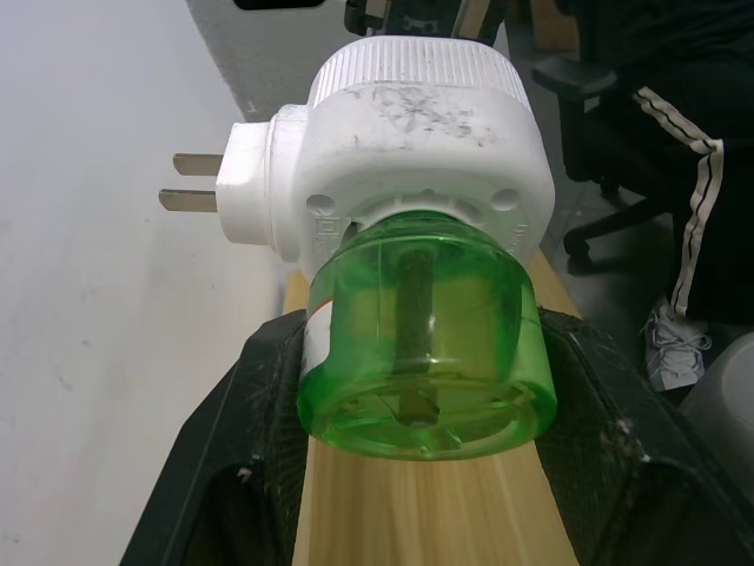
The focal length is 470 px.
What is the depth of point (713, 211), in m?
0.829
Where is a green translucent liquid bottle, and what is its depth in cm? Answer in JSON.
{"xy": [425, 366], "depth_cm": 6.2}
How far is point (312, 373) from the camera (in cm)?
7.0
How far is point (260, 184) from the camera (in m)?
0.095
